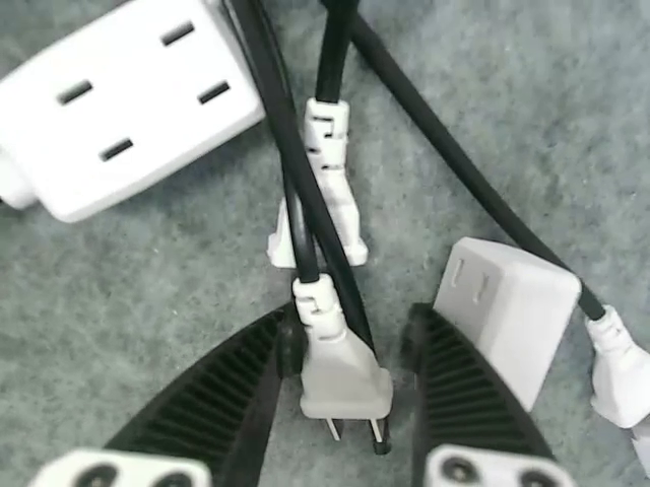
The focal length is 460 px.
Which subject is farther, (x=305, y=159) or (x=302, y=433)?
(x=302, y=433)

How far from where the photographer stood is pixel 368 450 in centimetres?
14.8

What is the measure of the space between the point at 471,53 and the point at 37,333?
14.3 centimetres

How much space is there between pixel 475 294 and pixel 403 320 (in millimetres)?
28

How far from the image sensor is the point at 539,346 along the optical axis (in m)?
0.115

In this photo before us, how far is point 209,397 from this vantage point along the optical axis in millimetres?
93

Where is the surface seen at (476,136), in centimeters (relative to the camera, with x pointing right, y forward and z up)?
(4.6, 13.6, 3.0)

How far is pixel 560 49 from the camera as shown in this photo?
137 mm

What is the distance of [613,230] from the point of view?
0.506 feet

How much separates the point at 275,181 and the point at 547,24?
9.1 cm

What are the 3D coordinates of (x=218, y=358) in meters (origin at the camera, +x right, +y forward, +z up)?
(-0.023, 0.104, -0.027)

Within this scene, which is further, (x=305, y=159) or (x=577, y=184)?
(x=577, y=184)

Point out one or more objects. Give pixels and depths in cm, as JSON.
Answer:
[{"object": "socket block", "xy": [131, 100], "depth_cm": 10.1}, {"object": "two-prong plug", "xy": [339, 381], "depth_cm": 12.6}]

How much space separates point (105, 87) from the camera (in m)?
0.099

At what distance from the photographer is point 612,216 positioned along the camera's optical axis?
0.153 metres

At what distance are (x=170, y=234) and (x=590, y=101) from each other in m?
0.132

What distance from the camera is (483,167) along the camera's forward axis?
0.139 m
